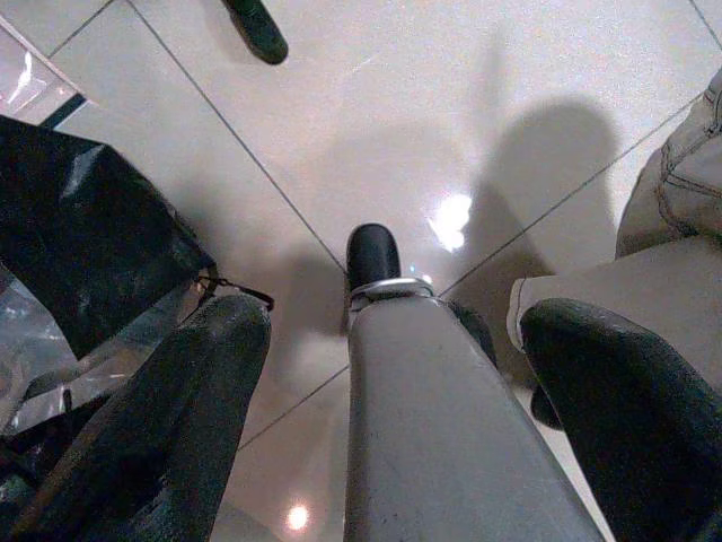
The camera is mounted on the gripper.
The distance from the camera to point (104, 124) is 61 cm.
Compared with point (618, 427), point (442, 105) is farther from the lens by 52 cm.
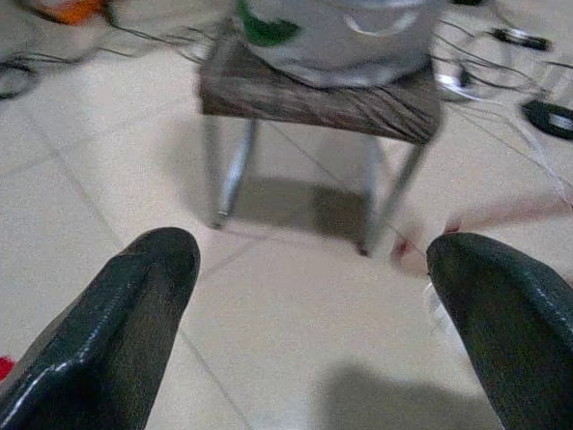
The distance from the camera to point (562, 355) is 6 cm.
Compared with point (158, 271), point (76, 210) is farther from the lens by 84 cm.
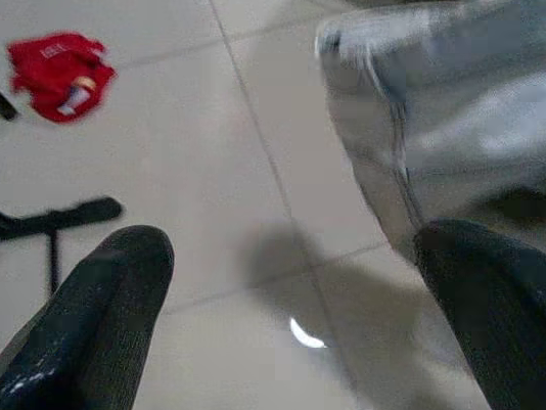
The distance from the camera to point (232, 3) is 97 cm.
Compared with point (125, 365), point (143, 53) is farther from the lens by 84 cm.
